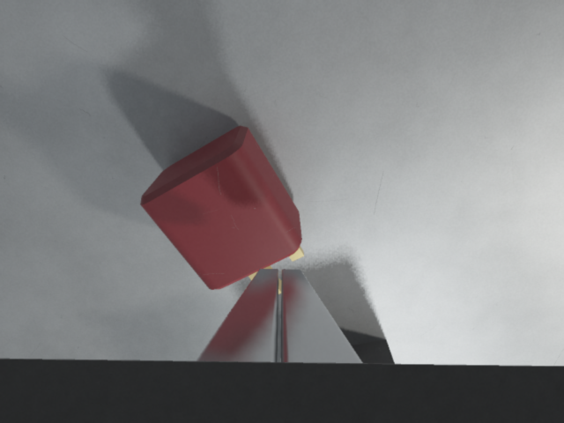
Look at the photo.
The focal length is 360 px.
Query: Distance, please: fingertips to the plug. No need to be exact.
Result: 30 mm
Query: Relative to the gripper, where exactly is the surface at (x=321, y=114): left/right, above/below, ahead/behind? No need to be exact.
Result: Right 17 mm; up 43 mm; forward 53 mm
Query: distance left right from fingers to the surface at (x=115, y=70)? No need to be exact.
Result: Left 64 mm
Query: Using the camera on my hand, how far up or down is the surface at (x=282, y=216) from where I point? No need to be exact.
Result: Up 12 mm
